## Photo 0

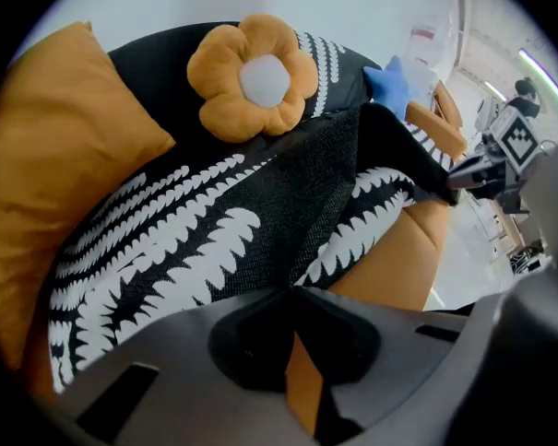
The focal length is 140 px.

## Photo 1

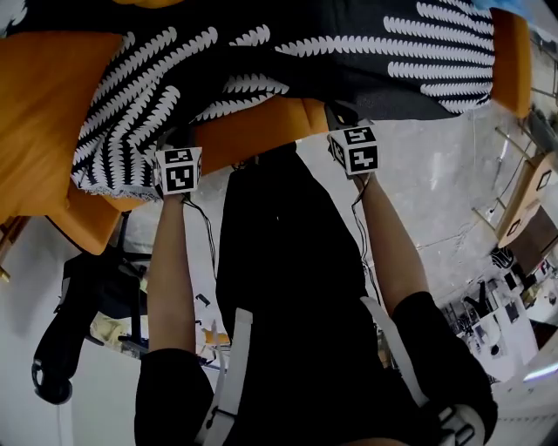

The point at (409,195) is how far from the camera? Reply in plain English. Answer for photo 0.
The depth at the point at (409,195) is 172 mm.

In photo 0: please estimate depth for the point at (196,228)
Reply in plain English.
The camera sees the point at (196,228) at a depth of 153 mm.

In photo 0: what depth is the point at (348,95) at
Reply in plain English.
The point at (348,95) lies at roughly 404 mm from the camera.

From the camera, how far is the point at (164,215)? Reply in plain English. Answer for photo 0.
The distance between the lens and the point at (164,215) is 173 mm.

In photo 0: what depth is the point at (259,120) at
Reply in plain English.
From the lens, the point at (259,120) is about 263 mm away.

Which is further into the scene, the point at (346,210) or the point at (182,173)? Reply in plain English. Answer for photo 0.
Of the point at (346,210) and the point at (182,173), the one sitting further away is the point at (182,173).

